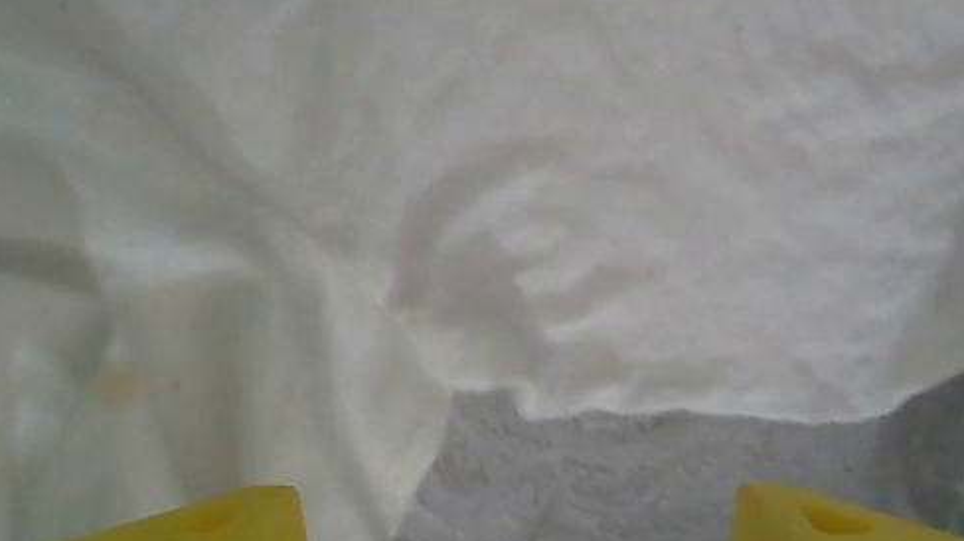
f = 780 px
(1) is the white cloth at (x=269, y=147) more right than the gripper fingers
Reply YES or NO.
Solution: NO
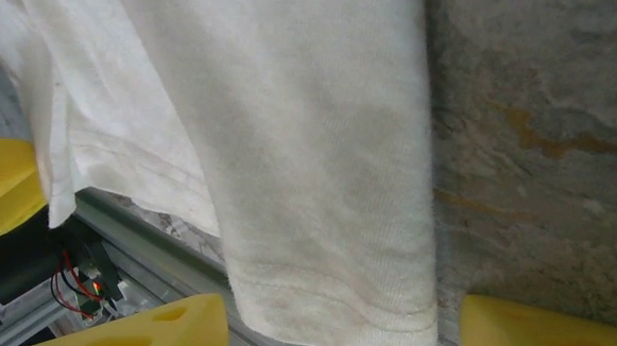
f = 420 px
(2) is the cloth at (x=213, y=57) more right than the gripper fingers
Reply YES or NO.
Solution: NO
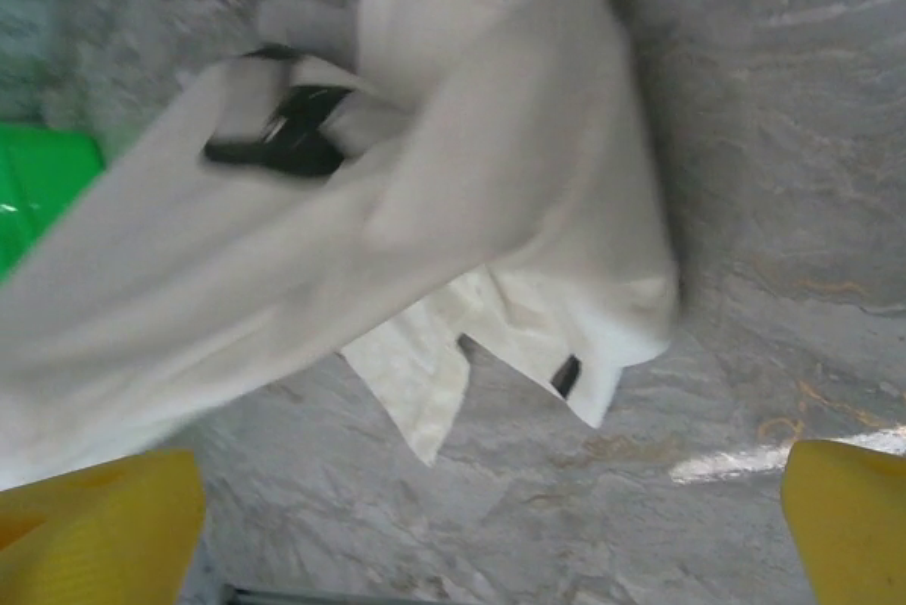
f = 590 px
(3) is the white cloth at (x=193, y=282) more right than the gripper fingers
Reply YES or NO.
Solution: NO
